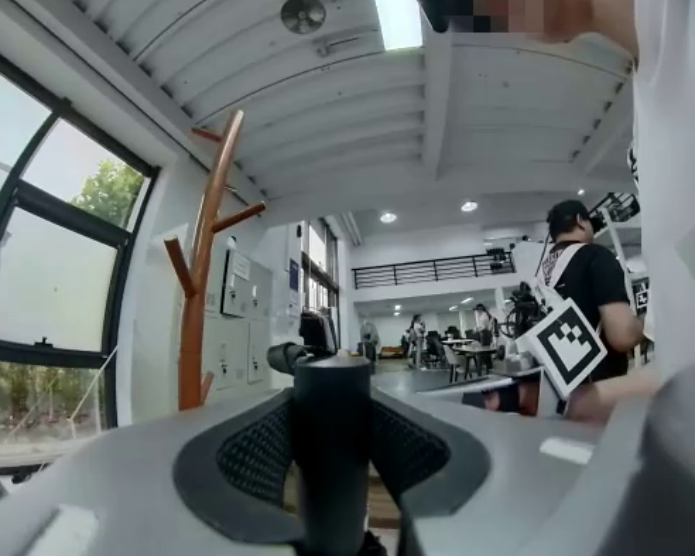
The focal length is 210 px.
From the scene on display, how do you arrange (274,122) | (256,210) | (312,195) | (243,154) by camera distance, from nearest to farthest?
1. (256,210)
2. (274,122)
3. (243,154)
4. (312,195)

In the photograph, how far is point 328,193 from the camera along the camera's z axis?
2383mm

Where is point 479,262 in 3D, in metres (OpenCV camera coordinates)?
(4.124, -0.506, 6.140)

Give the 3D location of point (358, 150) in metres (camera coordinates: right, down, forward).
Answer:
(0.117, -1.271, 1.965)

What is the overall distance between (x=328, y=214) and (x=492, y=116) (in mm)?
1978

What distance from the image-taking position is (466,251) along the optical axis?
6222 mm

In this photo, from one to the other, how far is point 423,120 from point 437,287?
527.7cm

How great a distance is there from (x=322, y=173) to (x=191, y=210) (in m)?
1.404

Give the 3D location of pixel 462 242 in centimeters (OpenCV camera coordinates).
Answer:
(362.2, -112.4, 629.7)

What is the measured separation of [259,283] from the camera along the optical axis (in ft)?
5.218

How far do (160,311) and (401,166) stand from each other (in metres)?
2.489

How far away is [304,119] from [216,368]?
1.977 m

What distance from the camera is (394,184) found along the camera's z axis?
7.189 feet

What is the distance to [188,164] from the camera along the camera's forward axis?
1.428m

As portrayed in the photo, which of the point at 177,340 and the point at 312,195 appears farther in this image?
the point at 312,195

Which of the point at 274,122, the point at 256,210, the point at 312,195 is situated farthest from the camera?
the point at 312,195

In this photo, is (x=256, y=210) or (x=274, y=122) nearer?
(x=256, y=210)

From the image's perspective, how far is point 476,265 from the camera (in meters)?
6.138

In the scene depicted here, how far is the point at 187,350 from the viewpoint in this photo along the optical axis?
23.4cm

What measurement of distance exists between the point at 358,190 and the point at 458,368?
282.0 centimetres

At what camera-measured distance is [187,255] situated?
954 mm

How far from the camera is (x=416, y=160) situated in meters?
2.113

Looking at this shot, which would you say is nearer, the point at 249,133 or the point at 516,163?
the point at 249,133
